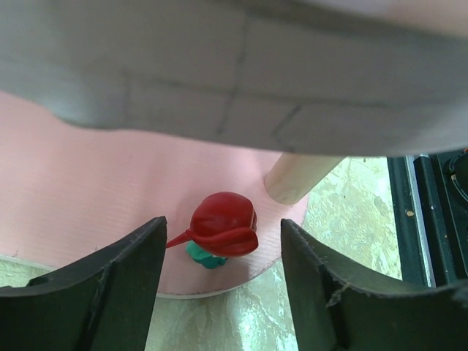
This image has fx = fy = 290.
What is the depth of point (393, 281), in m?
0.072
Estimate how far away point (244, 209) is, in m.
0.145
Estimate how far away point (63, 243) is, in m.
0.156
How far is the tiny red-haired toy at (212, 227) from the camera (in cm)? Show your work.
Actual size: about 3.2 cm
Edges: (212, 194), (212, 255)
Size in the image = 255 - 194 = 61 px
Depth = focal length * actual size / size in the image = 290 * 3.2 / 61 = 15.2 cm
